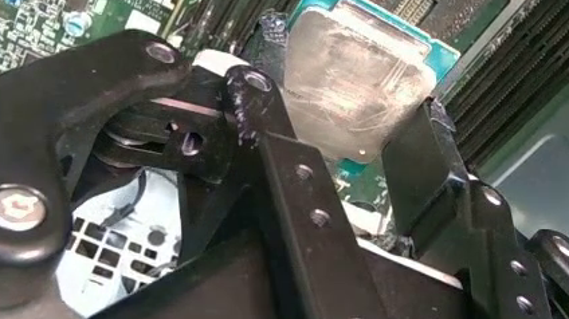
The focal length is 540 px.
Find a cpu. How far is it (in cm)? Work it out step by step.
Pixel: (352, 75)
Edge pixels: (286, 43), (407, 112)
Apparent size = √((407 − 286)² + (112 − 43)²) = 139 px
Real size ≈ 3.9 cm
Distance from the camera = focal length × real size ÷ apparent size = 540 × 3.9 ÷ 139 = 15.2 cm
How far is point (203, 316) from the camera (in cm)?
6.3
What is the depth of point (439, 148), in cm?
13.3
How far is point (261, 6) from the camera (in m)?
0.224
